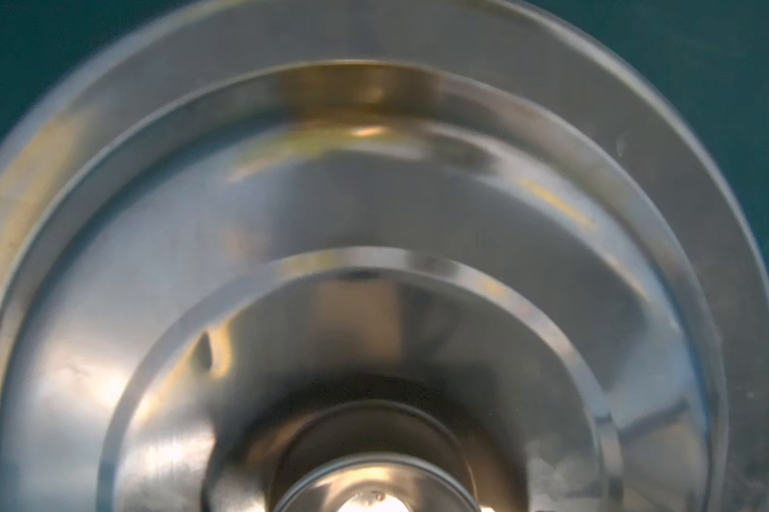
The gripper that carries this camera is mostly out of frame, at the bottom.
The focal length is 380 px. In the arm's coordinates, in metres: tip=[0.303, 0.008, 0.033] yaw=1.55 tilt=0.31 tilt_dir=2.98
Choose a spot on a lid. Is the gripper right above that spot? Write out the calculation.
Lid: pixel (248, 177)
Going straight down, the gripper lands at: (374, 506)
Gap right in the picture ~ -0.033 m
Gap up in the picture ~ 0.077 m
Picture right, in the arm's axes = (cos(yaw), sin(yaw)) = (cos(1.55), sin(1.55)) = (0.021, 1.000)
Picture up, in the arm's axes = (-sin(yaw), cos(yaw)) = (-1.000, 0.021)
Move = gap right * picture right + gap up * picture up = -0.033 * (0.021, 1.000) + 0.077 * (-1.000, 0.021) = (-0.078, -0.031) m
New position = tip + move = (0.303, 0.008) + (-0.078, -0.031) = (0.225, -0.023) m
Distance to move = sqrt((-0.078)**2 + (-0.031)**2) = 0.084 m
Lined up (within 0.02 m)? 0.084 >= 0.02, so no
